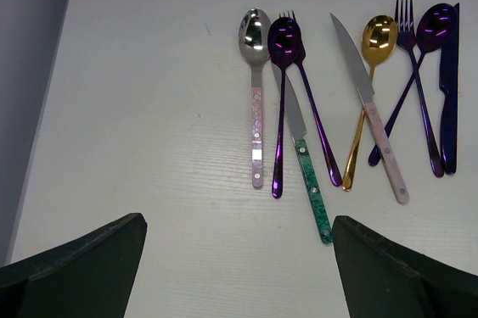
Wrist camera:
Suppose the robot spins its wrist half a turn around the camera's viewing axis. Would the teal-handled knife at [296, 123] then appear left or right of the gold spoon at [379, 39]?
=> right
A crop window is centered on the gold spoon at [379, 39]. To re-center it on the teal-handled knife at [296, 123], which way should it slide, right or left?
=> left
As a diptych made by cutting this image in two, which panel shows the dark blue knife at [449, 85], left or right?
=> right
